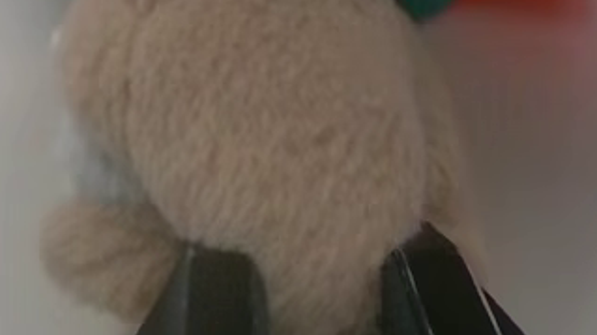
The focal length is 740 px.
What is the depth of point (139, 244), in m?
0.090
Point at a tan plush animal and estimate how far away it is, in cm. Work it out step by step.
Position in the image: (253, 94)
Opposite edges: (80, 135), (461, 193)
Span in the image = √((461 − 80)² + (193 − 135)²) = 385 px
Physical span ≈ 4.7 cm
Depth = focal length × physical span ÷ span in the image = 740 × 4.7 ÷ 385 = 9.0 cm
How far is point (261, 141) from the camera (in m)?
0.081
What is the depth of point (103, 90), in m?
0.090
